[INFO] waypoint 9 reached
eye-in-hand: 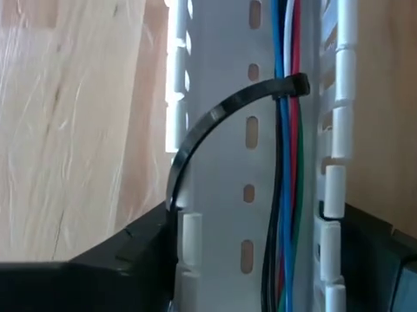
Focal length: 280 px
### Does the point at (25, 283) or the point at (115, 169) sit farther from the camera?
I'd go with the point at (115, 169).

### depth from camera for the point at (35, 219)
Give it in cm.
I'd say 14.0 cm.

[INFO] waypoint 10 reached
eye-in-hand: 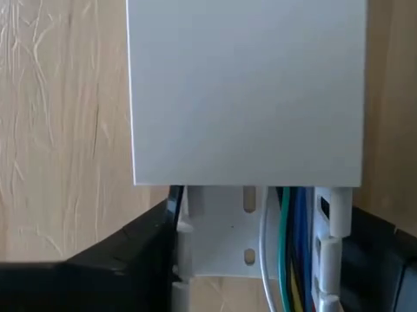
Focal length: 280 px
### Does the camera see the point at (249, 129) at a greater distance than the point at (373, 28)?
no

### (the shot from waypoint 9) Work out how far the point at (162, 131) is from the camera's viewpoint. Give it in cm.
Maybe 13.4 cm.

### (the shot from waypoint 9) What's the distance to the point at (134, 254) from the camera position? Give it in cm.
Roughly 6.2 cm.

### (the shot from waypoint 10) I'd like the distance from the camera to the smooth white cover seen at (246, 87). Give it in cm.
Estimated at 6.0 cm.

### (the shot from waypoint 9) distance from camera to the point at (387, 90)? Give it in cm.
It's 11.9 cm away.

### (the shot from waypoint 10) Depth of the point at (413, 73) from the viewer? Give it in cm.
The camera is 9.9 cm from the point at (413, 73).

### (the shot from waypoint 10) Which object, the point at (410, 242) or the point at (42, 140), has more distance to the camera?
The point at (42, 140) is the more distant one.

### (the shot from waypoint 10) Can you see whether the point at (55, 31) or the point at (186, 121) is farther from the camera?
It would be the point at (55, 31).

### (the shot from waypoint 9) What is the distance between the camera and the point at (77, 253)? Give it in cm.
About 13.5 cm.

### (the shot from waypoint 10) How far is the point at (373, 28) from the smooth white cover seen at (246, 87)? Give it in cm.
Just about 7.4 cm.

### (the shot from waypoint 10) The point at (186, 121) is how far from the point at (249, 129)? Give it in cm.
About 1.4 cm apart.

